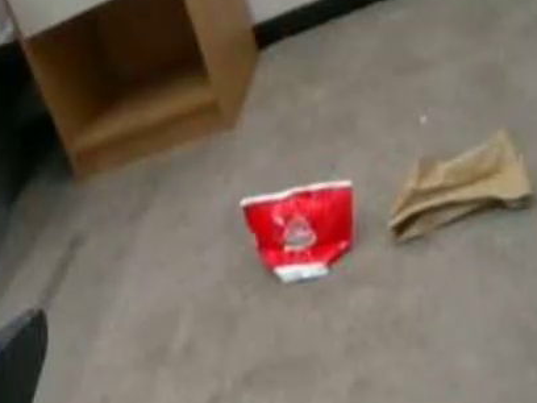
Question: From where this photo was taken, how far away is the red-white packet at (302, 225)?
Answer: 92.1 cm

